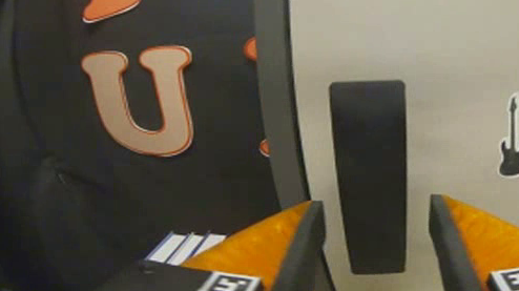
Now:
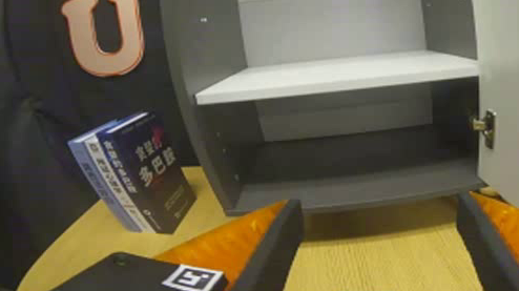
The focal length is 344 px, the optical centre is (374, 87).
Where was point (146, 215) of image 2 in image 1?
out of view
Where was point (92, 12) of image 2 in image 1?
[122, 76]
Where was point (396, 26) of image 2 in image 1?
hidden
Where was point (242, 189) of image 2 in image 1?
hidden
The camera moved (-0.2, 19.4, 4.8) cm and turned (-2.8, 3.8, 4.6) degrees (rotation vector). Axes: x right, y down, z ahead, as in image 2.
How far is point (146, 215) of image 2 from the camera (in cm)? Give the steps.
In image 1: out of view, so can't triangulate
Depth by eye ~ 50.2 cm
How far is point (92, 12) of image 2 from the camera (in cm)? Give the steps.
In image 1: (122, 76)
Lens distortion: too large to triangulate
Depth by eye ~ 69.8 cm
